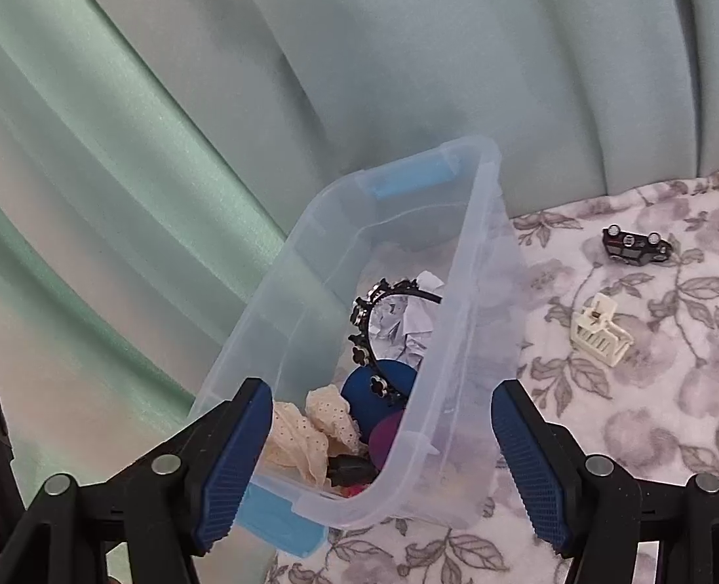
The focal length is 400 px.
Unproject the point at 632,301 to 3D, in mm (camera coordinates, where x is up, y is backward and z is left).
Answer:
(-10, -291, -237)

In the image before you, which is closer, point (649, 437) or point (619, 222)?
point (649, 437)

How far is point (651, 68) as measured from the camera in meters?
0.222

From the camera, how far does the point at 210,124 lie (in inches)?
14.72

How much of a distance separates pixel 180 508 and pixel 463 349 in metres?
0.175

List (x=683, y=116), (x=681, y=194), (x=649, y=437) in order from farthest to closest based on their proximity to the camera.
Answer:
1. (x=681, y=194)
2. (x=683, y=116)
3. (x=649, y=437)

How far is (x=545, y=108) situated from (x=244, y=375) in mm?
355

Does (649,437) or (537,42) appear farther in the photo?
(537,42)

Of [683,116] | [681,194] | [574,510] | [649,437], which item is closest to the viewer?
[574,510]

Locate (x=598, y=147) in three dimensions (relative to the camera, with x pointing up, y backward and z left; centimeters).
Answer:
(13.9, -32.2, -23.0)

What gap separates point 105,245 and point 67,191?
6.1 centimetres

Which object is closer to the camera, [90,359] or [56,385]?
[56,385]

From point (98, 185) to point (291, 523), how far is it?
350 mm

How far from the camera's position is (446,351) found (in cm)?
19.0

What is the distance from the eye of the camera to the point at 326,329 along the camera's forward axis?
0.397 meters

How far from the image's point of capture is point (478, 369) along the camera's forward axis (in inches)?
9.94

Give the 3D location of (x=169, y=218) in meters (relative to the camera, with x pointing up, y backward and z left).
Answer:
(0.079, -0.406, 0.211)

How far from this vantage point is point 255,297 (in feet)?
1.138

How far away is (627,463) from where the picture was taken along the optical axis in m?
0.219

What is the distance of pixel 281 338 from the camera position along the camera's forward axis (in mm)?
355

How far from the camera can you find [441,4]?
24.9cm

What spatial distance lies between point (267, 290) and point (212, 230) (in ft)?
0.421

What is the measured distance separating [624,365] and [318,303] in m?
0.285
